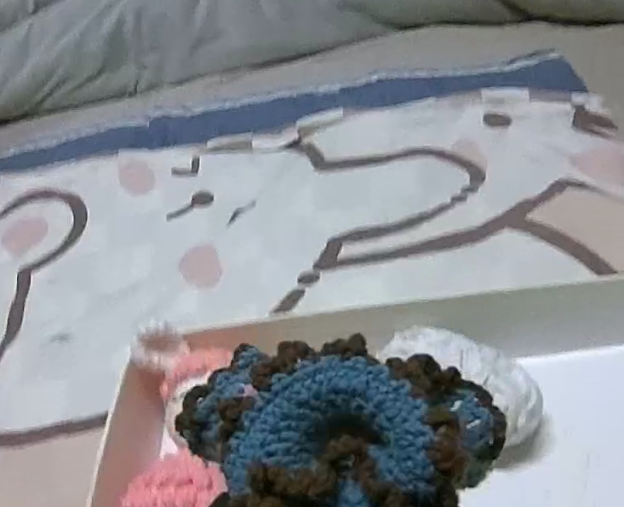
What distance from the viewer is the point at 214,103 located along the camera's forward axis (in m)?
0.620

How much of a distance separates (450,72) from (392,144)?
16.4 centimetres

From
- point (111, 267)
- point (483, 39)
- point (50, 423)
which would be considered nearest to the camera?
point (50, 423)

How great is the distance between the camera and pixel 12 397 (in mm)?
360

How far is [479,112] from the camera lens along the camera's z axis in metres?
0.504

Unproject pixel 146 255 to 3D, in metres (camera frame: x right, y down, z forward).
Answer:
(-0.117, -0.001, 0.442)

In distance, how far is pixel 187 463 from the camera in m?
0.260

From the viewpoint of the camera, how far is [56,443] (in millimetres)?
331

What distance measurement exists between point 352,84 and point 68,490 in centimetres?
44.8

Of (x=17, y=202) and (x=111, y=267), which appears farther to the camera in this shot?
(x=17, y=202)

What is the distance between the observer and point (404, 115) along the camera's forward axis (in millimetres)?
516

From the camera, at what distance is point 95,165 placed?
53.3 centimetres

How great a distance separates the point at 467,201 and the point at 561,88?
0.212 metres

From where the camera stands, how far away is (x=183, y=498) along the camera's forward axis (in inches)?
9.54

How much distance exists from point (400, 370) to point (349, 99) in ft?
1.539

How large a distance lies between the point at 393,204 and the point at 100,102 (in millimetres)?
413

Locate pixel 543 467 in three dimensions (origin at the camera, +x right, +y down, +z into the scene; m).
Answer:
(0.110, 0.099, 0.275)

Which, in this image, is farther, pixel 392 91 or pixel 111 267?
pixel 392 91

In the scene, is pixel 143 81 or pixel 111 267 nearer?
pixel 111 267

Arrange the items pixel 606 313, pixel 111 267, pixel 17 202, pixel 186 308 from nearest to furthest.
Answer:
1. pixel 606 313
2. pixel 186 308
3. pixel 111 267
4. pixel 17 202

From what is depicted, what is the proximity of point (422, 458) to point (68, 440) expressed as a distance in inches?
10.92

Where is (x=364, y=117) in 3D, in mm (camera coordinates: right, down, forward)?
(43, -115, 523)

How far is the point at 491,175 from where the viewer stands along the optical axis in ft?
1.464
